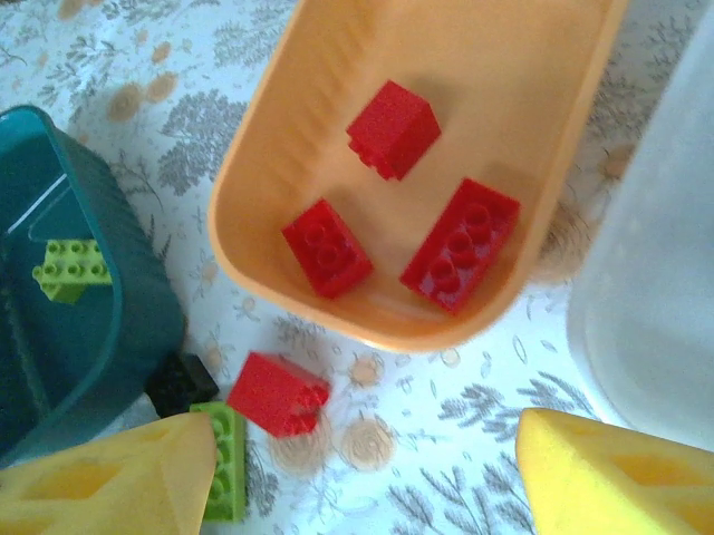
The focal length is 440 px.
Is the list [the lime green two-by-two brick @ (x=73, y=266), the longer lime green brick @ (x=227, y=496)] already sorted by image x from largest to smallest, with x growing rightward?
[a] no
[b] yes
a
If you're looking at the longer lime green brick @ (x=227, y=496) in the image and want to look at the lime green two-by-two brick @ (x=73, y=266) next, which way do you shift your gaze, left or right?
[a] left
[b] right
a
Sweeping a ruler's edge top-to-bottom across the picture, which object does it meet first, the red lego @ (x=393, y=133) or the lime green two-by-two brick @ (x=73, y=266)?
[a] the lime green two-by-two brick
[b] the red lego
b
